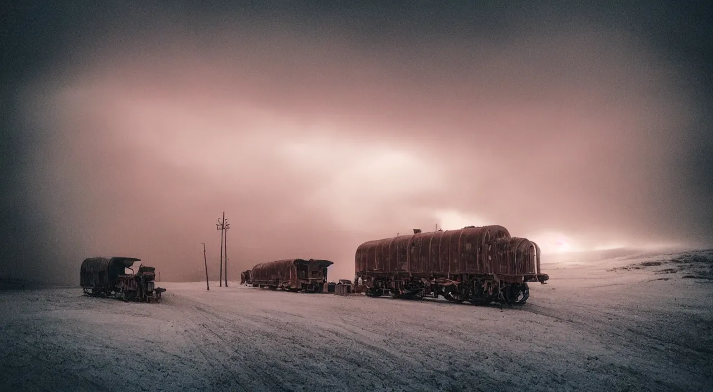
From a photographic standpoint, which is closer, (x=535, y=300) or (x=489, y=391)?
(x=489, y=391)

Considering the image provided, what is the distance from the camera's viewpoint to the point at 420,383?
8.46 m

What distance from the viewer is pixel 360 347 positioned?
11.4 metres

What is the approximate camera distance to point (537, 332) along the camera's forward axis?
13719mm

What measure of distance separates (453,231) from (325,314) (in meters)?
11.1

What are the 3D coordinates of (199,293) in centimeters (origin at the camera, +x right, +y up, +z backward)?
(-1376, -858, -3538)

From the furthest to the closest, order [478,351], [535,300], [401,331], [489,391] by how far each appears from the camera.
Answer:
[535,300] → [401,331] → [478,351] → [489,391]

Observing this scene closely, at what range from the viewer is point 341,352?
10734mm

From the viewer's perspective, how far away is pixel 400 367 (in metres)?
9.48

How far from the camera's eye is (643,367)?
9.88 metres

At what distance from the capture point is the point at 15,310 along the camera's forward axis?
19.7 m

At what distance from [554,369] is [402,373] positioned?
3707mm

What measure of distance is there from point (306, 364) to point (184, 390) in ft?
8.98

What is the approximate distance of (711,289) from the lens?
27.9 m

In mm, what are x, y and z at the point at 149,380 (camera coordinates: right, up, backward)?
(-4373, -3890, -8516)

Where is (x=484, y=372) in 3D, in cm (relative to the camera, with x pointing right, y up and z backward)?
(293, -404, -923)

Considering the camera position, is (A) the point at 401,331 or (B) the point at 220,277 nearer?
(A) the point at 401,331

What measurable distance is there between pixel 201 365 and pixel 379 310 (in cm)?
1157

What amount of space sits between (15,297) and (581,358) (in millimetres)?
37769

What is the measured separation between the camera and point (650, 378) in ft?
30.0

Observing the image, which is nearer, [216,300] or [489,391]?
[489,391]

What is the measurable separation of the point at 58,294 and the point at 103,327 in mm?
25940

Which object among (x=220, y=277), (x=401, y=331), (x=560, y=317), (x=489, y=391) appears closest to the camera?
(x=489, y=391)
